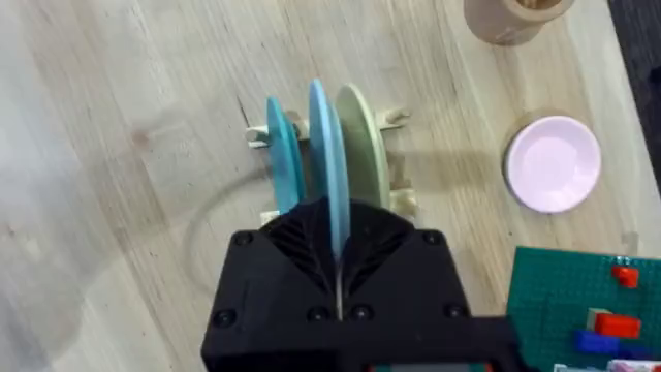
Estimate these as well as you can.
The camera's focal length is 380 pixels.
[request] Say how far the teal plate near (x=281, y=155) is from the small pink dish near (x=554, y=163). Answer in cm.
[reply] Somewhere around 23.6 centimeters.
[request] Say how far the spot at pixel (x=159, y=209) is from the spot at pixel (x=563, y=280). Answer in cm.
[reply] Somewhere around 35.4 centimeters.
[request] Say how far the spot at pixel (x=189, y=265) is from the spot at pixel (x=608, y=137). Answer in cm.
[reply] Somewhere around 37.5 centimeters.
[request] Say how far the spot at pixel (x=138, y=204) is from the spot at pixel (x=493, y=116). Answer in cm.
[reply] Somewhere around 30.3 centimeters.
